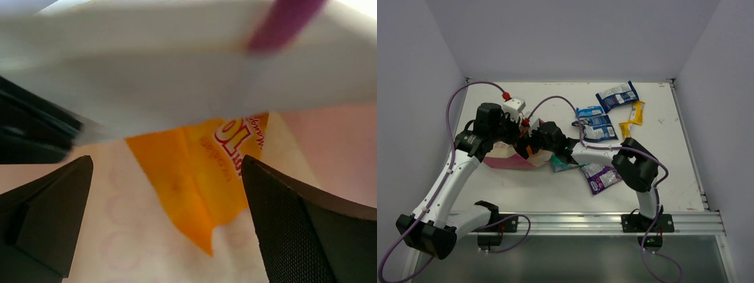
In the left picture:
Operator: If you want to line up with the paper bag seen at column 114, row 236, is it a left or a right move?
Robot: left
